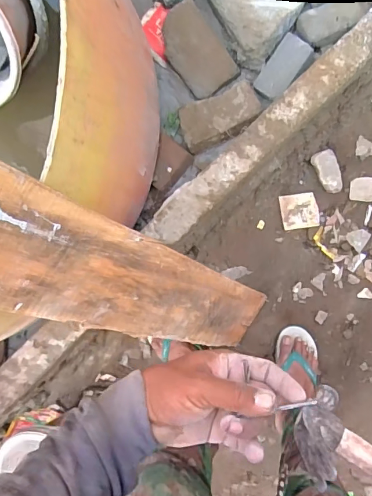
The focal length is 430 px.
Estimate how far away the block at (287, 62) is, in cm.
99.7
